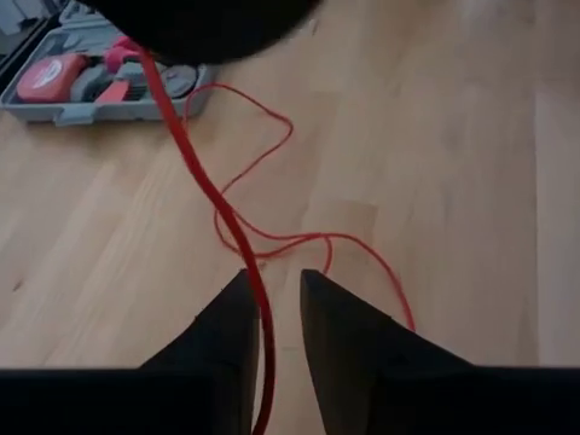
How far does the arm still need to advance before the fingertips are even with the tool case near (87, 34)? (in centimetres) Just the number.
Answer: 34.6
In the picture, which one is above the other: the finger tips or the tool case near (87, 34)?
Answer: the tool case near (87, 34)
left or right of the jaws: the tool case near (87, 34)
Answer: left
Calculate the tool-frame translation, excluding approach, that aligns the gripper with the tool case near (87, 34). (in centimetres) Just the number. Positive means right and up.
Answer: [-17.3, 10.0]
